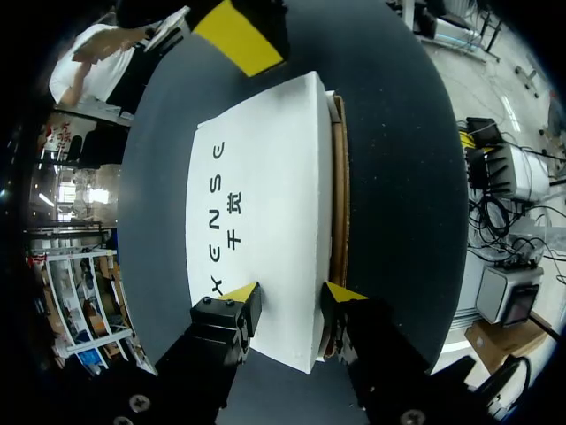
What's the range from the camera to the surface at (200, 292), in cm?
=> Roughly 15.6cm.
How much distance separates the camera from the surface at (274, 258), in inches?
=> 4.4in from the camera.
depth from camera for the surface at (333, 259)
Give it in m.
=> Estimated at 0.130m.
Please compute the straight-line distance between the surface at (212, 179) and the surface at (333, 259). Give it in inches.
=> Straight line: 4.6in.
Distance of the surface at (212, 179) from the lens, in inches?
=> Depth: 5.7in.
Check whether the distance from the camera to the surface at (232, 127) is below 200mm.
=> Yep
